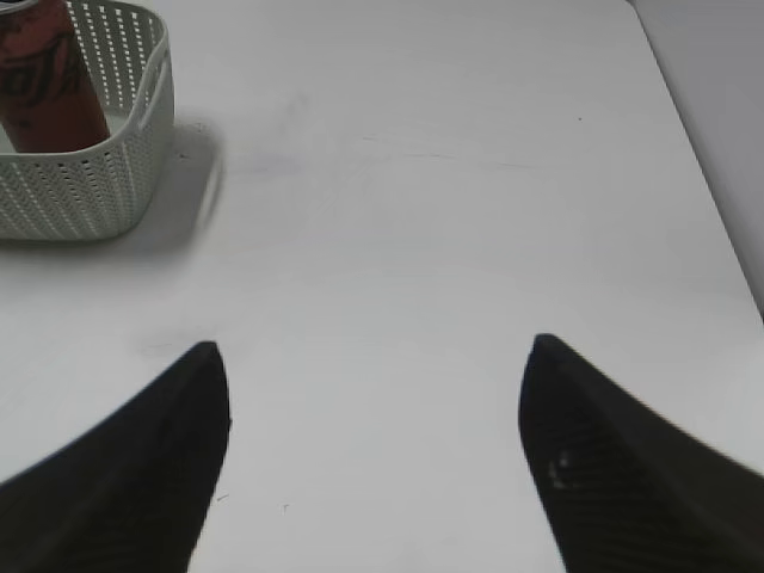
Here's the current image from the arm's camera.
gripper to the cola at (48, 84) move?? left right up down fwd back 17.5 cm left, 3.0 cm up, 23.7 cm forward
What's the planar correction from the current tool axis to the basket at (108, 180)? 14.7 cm left, 2.0 cm down
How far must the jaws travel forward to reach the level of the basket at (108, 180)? 22.4 cm
